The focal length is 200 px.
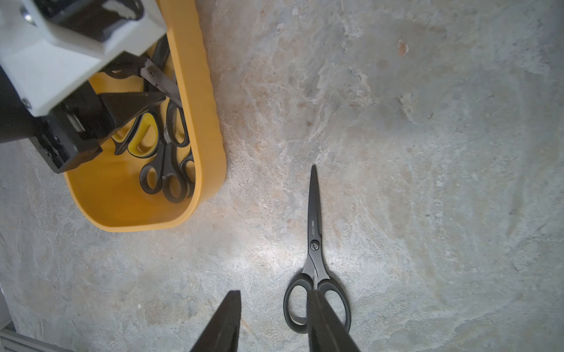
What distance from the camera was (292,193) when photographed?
0.683 ft

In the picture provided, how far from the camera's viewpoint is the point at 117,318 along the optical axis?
0.34 m

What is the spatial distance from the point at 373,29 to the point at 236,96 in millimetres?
132

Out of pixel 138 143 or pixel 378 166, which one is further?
pixel 138 143

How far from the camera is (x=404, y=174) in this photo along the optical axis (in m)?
0.17

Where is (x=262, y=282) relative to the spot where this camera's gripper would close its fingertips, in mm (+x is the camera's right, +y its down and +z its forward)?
(-14, 59, 144)

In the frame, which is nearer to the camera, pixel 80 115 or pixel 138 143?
pixel 80 115

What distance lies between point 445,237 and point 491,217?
0.04 m

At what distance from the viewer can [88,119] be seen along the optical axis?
154 millimetres

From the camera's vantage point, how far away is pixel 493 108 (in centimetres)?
14.9

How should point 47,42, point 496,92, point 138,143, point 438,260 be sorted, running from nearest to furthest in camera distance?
1. point 47,42
2. point 496,92
3. point 438,260
4. point 138,143

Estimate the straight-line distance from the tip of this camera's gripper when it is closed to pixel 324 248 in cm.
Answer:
12.6

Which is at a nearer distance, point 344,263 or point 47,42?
point 47,42

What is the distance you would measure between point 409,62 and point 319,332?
0.19 metres

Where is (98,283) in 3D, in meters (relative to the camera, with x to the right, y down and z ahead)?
(-0.300, 0.156, 0.339)

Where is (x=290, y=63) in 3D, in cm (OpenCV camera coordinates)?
(1.6, -10.6, 18.5)

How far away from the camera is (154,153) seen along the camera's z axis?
24.2 cm

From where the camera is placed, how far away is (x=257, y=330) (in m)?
0.26

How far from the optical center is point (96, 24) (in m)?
0.10

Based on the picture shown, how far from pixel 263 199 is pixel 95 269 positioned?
334 mm

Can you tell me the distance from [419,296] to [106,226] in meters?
0.32

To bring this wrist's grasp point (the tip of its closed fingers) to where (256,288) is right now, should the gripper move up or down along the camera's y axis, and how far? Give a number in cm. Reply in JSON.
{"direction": "down", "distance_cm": 6.8}

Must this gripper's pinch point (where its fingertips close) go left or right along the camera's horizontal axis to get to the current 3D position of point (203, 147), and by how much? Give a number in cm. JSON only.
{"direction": "left", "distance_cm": 5.8}

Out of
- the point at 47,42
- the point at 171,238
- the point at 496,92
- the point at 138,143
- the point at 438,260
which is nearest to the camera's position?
the point at 47,42

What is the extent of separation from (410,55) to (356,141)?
0.07 metres

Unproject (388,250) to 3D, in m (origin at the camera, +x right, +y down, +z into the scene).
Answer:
(0.111, 0.059, 0.190)

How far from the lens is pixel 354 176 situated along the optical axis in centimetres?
18.7
